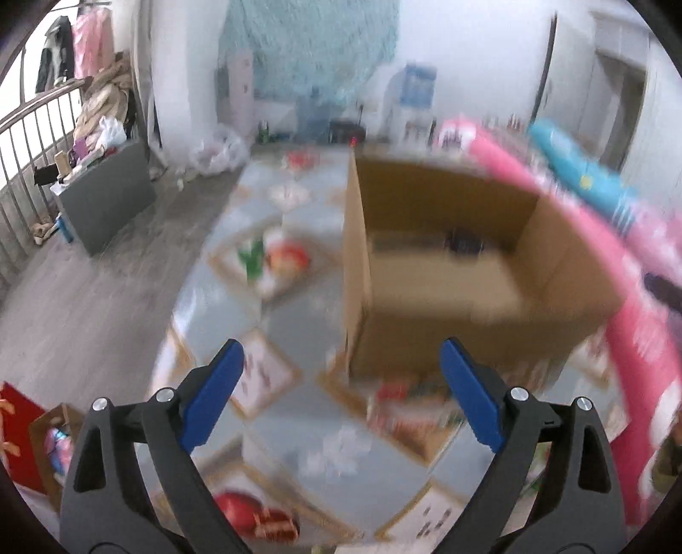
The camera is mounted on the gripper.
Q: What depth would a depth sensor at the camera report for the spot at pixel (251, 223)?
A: The camera sees the spot at pixel (251, 223) at a depth of 0.35 m.
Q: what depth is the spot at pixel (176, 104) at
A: The spot at pixel (176, 104) is at a depth of 1.14 m.
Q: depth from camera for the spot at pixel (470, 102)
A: The spot at pixel (470, 102) has a depth from the camera of 1.71 m.
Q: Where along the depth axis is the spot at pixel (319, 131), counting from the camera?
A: The z-distance from the camera to the spot at pixel (319, 131) is 1.90 m.
